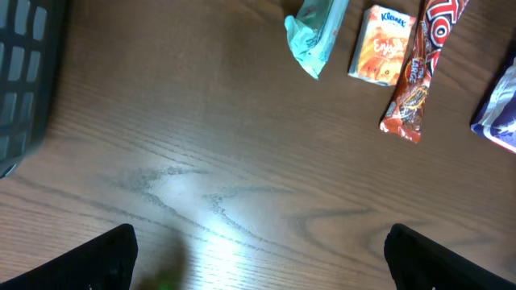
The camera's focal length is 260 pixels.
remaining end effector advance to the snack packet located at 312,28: 21 cm
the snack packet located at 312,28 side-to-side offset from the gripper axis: Right: 5 cm
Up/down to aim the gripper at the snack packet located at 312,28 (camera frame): Up
